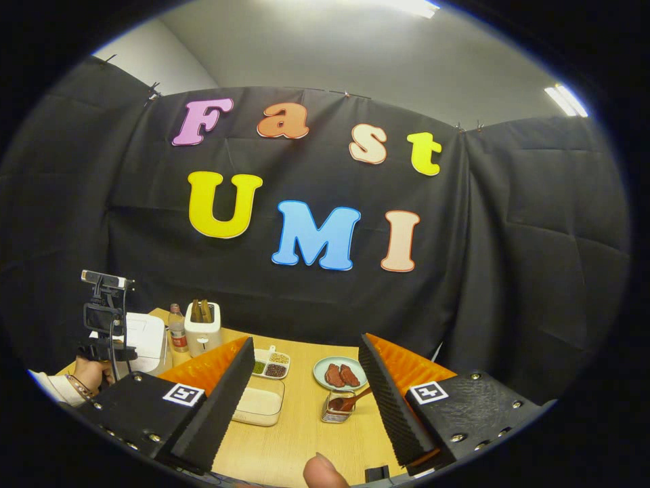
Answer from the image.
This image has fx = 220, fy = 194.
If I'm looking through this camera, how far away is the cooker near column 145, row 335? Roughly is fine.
39 centimeters
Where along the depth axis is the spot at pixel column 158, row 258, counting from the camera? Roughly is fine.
79 centimeters
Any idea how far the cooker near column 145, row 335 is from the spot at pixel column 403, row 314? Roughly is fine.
107 centimeters
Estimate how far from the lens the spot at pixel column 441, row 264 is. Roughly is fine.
99 centimeters
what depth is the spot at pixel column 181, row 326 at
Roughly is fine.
55 centimeters
